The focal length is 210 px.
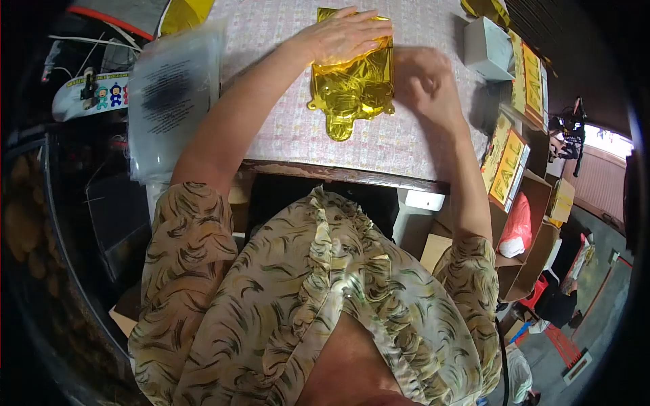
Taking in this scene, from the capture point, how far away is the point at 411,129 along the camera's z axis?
326 mm

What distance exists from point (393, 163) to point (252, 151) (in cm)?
23.6

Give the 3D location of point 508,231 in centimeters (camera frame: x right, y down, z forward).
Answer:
(90.8, 13.9, 69.1)

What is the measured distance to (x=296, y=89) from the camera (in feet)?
0.994

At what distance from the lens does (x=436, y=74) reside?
214 mm

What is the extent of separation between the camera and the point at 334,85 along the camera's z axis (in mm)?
301

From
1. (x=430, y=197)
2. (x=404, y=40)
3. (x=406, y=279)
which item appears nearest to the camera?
(x=406, y=279)

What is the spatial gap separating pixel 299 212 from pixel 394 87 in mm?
261

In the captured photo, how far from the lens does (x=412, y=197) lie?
0.938 metres

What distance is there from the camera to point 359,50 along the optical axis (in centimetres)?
26.9

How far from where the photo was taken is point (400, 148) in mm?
332

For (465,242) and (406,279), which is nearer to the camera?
(406,279)

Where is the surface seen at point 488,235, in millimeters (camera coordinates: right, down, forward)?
(298, 58, 278)

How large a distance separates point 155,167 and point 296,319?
0.357 metres

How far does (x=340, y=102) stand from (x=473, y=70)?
0.311 meters

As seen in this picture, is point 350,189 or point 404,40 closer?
point 404,40

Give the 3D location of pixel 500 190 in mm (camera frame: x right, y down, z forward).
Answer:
(418, -27, 350)

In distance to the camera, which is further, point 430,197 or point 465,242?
point 430,197

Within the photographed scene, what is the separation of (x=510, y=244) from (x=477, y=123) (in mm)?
783

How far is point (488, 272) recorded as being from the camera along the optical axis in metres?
0.234

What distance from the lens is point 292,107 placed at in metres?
0.310

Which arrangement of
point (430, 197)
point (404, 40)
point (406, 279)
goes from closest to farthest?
point (406, 279) → point (404, 40) → point (430, 197)

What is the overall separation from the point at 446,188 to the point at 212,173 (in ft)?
1.299
